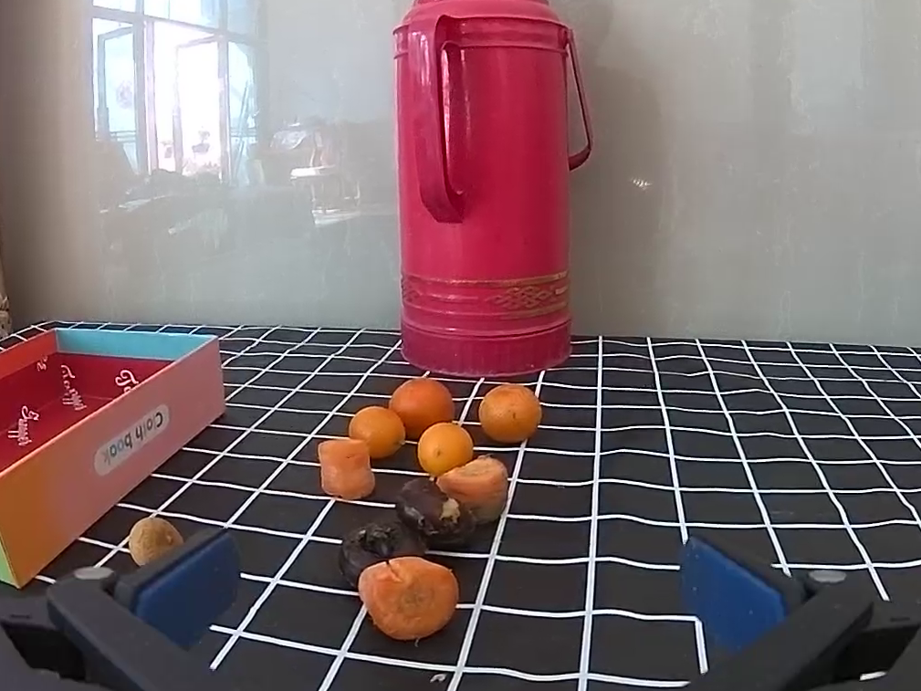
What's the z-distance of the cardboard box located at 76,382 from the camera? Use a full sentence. The cardboard box located at 76,382 is at a depth of 48 cm.
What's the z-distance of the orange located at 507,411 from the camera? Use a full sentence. The orange located at 507,411 is at a depth of 40 cm.
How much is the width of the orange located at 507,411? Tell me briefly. The orange located at 507,411 has a width of 4 cm.
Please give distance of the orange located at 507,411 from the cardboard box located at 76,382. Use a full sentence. The orange located at 507,411 and the cardboard box located at 76,382 sit about 35 cm from each other.
